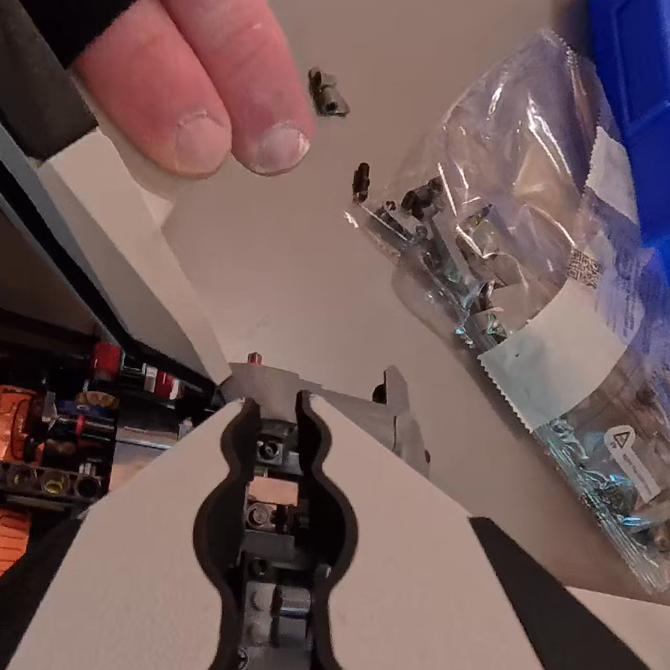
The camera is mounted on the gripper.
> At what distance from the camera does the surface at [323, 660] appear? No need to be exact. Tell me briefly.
3 inches or so.
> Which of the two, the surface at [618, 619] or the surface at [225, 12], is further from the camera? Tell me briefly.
I think the surface at [618, 619].
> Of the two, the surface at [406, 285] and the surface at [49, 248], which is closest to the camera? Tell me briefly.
The surface at [49, 248] sits closer.
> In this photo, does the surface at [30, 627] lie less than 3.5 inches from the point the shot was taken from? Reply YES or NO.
YES
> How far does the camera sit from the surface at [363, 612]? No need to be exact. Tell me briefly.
About 3 inches.
